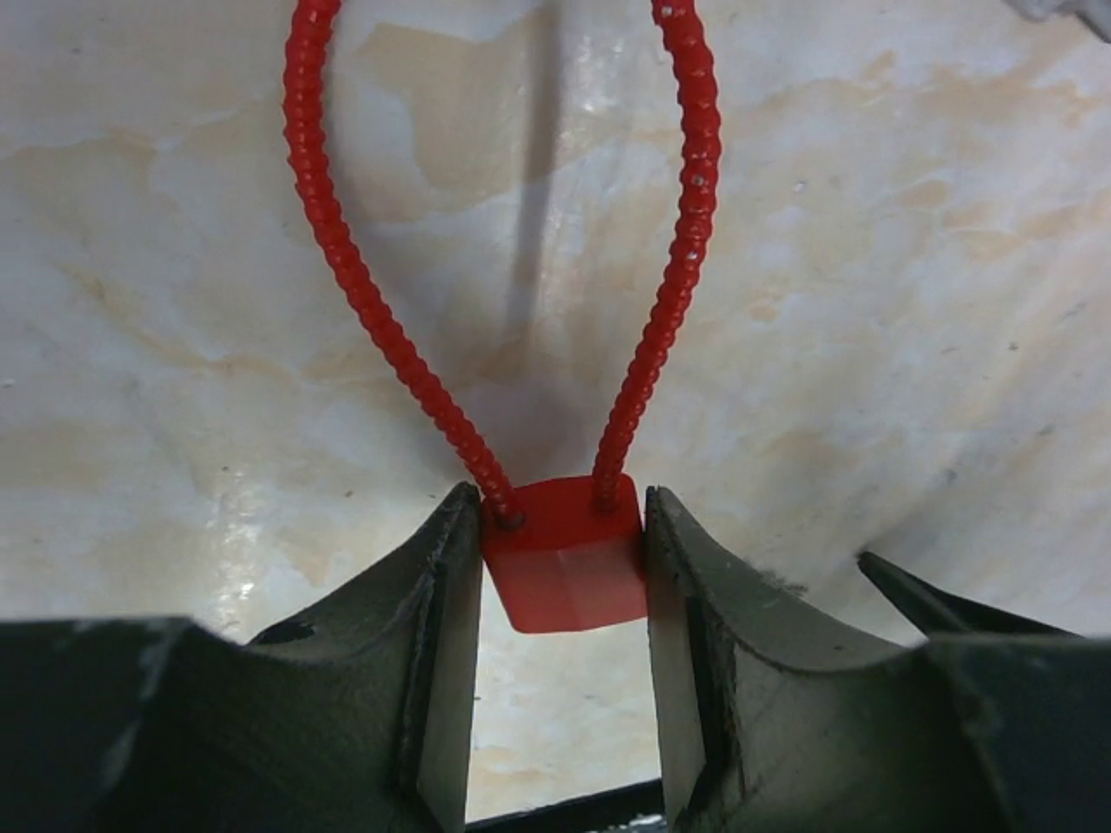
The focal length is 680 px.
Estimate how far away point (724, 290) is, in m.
0.150
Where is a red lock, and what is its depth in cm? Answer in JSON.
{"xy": [568, 568], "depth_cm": 13.2}
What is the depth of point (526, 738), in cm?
23.1
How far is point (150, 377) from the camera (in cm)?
11.5
